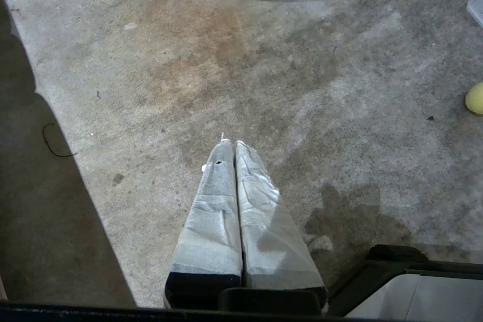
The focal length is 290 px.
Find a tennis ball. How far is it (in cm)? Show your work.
Pixel: (476, 99)
Endpoints: (478, 83), (478, 113)
Size in the image = 113 − 83 = 30 px
Real size ≈ 5.9 cm
Distance from the camera = focal length × real size / size in the image = 290 × 5.9 / 30 = 57.0 cm
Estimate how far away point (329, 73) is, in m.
0.633
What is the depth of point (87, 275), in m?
0.599
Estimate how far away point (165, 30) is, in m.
0.653
